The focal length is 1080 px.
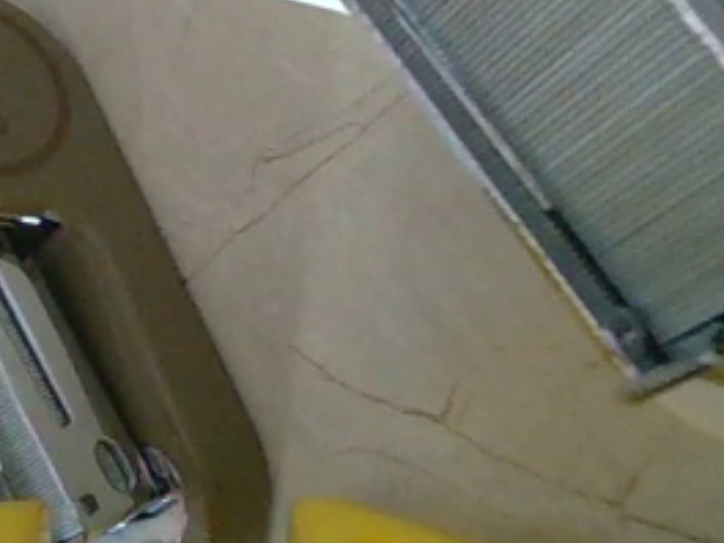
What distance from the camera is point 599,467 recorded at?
0.084 m

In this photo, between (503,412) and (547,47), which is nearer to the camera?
(547,47)

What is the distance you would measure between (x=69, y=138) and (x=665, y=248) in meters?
0.064

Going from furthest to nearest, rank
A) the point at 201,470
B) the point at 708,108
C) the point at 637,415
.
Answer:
the point at 201,470, the point at 637,415, the point at 708,108

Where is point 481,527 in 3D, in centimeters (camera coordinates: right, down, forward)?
(0.9, 2.0, 9.2)

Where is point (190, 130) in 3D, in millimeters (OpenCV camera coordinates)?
(-16, -14, 103)

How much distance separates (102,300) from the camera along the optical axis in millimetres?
102

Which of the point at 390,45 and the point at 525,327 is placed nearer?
the point at 390,45

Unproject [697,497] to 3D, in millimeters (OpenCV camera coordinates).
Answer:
(22, 15, 80)

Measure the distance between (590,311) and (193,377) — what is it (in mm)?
51

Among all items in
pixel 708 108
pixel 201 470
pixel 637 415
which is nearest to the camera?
pixel 708 108

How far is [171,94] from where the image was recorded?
0.339ft

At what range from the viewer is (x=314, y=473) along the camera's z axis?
0.102m

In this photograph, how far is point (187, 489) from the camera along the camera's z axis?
0.102 m

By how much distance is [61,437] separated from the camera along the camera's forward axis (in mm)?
99

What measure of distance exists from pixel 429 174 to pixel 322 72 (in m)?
0.013

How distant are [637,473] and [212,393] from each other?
0.129ft

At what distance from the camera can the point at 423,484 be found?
0.094 meters

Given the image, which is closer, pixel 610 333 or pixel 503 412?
pixel 610 333

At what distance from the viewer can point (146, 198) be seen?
10.8 centimetres

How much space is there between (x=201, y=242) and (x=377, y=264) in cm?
2.1

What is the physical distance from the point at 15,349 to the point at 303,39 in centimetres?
4.0

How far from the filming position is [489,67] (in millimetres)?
62
